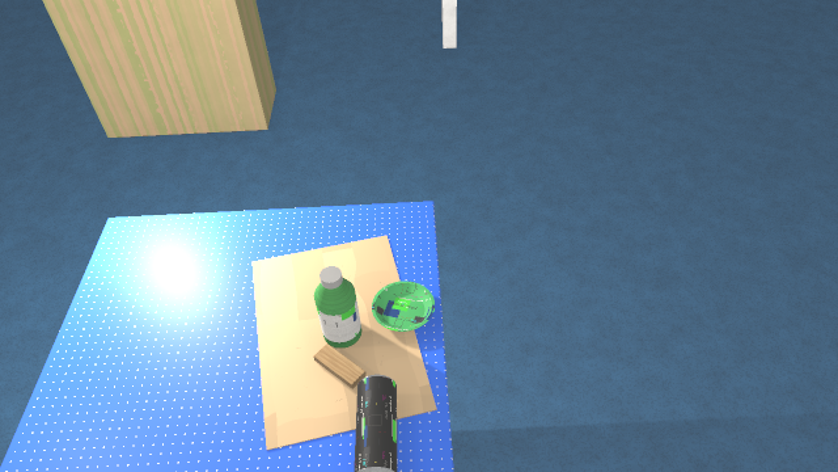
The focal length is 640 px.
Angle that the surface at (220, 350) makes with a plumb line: 90 deg
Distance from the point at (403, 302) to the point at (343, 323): 13 cm
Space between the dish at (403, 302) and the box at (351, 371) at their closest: 7 cm
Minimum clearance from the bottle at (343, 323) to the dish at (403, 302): 2 cm
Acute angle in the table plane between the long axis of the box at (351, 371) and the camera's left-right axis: 39 deg
